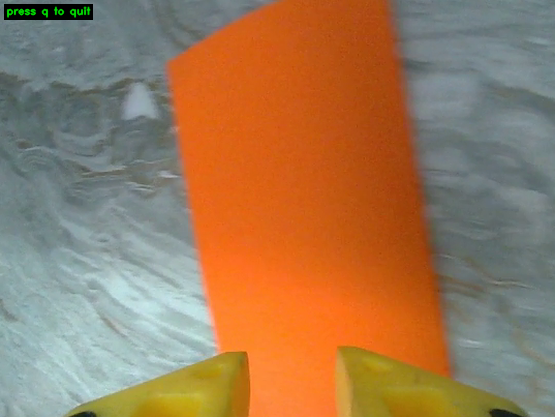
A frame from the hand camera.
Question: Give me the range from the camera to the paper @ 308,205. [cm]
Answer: 15.4

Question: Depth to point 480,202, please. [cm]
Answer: 12.6

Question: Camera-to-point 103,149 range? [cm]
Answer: 20.6

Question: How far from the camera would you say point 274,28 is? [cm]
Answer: 15.3

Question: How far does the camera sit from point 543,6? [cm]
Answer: 11.6

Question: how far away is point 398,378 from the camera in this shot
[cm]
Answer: 7.3

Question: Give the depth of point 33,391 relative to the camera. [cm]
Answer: 24.8

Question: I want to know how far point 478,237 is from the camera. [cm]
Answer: 12.7

